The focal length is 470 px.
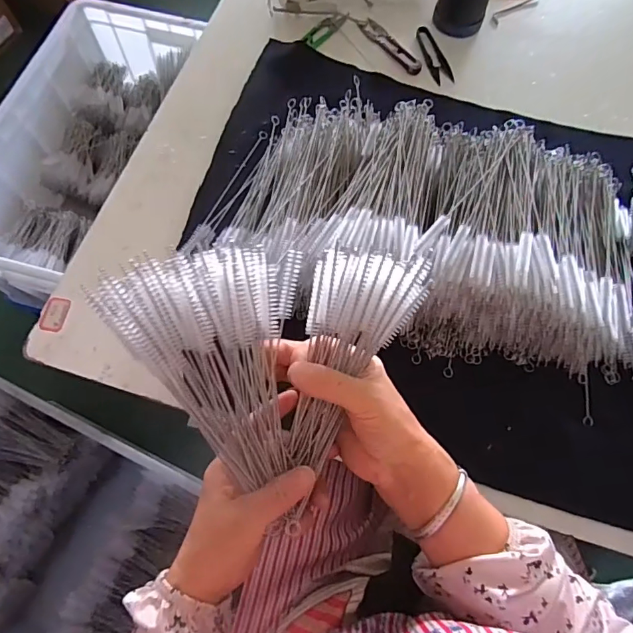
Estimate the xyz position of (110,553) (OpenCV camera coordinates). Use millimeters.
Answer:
(-386, 444, 873)

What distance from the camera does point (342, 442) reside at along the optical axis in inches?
13.60

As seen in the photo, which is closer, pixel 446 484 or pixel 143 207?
pixel 446 484

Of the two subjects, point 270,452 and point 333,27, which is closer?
point 270,452

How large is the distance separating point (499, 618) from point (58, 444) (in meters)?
0.85

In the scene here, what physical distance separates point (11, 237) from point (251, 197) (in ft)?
1.96

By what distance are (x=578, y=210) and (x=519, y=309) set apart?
14.4cm

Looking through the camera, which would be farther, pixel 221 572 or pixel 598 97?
pixel 598 97

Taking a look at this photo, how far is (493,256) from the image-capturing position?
0.40 metres

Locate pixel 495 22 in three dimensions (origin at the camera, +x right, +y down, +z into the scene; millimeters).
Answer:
(257, -421, 666)

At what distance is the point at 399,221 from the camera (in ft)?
1.37

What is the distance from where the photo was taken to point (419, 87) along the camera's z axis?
61.0cm

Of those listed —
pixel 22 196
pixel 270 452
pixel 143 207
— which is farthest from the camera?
pixel 22 196

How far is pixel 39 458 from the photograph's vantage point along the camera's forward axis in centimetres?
89.9

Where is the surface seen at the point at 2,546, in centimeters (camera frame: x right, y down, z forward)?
(-57.4, 42.1, 85.4)

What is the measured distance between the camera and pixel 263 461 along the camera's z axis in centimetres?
32.9

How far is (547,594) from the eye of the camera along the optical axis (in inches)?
11.89

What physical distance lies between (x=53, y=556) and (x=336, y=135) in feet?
3.37

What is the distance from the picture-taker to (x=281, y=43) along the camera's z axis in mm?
631

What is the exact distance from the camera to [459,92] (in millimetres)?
612

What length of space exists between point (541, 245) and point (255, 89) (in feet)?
1.36

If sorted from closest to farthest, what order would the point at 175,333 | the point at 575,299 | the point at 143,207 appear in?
the point at 175,333, the point at 575,299, the point at 143,207

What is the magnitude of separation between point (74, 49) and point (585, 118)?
0.96m
